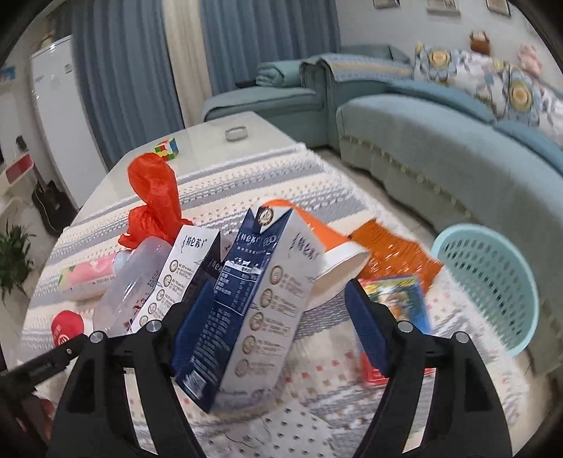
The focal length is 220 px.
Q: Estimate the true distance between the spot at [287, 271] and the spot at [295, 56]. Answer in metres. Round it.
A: About 2.43 m.
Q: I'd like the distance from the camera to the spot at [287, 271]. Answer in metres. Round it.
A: About 0.13 m.
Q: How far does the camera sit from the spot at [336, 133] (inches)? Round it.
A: About 46 in.
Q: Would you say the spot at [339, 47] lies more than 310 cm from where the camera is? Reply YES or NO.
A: NO.
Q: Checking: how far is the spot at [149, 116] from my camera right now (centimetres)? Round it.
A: About 161 cm.
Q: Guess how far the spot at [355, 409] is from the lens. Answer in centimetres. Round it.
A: About 11 cm.
